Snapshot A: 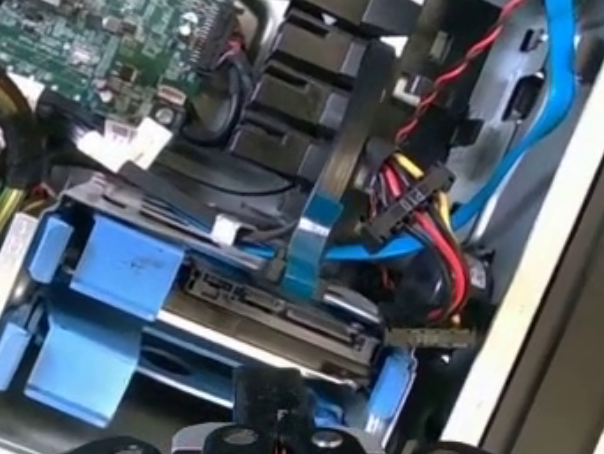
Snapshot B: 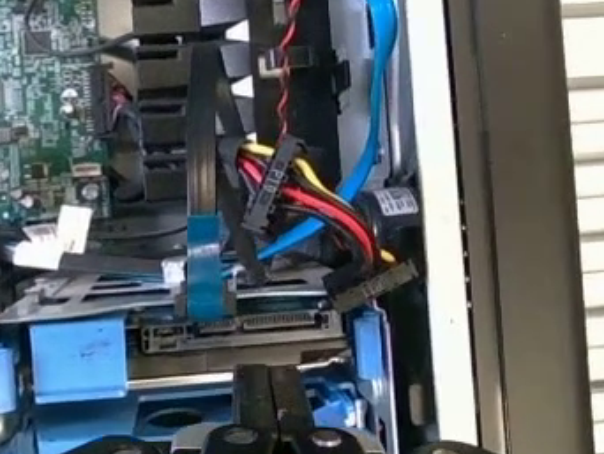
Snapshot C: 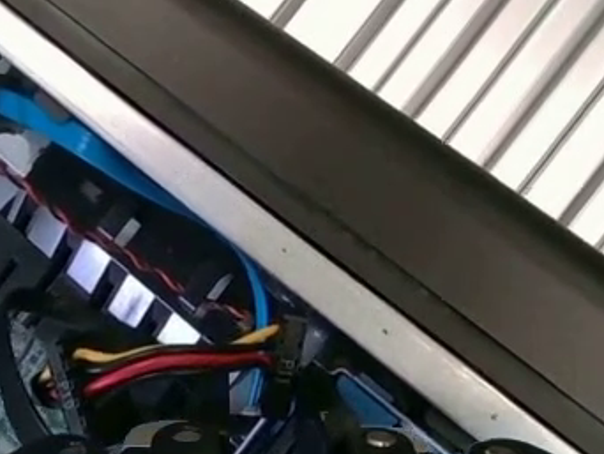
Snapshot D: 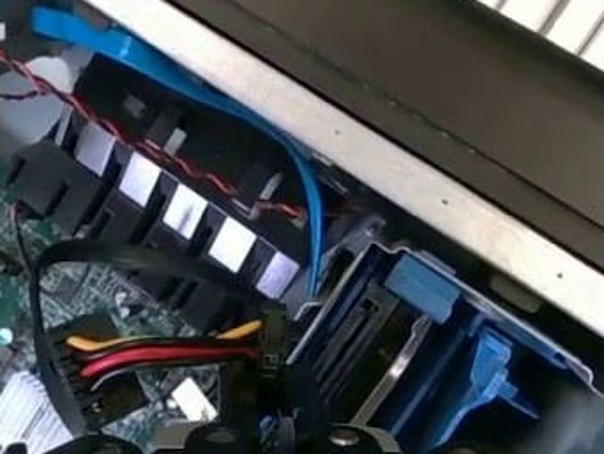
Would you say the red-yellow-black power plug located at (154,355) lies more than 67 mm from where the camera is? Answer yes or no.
yes
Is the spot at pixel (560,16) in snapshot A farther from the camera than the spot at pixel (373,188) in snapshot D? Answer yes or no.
yes
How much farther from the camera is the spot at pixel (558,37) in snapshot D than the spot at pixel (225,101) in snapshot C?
159 mm
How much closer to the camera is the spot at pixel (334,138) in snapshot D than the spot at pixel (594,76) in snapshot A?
40 mm
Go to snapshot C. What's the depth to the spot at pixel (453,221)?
approx. 157 mm
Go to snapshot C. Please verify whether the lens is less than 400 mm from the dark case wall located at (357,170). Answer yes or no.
yes
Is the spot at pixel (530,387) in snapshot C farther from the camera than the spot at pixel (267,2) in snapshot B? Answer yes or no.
no
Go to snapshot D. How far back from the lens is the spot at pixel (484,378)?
approx. 188 mm
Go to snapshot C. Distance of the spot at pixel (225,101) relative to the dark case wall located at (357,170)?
approx. 35 mm
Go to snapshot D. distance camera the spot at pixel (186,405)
approx. 268 mm
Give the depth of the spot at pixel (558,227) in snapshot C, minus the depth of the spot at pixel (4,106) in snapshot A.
-77 mm
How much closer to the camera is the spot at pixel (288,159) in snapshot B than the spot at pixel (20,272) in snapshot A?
25 mm
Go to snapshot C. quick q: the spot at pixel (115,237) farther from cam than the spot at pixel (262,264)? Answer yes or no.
yes
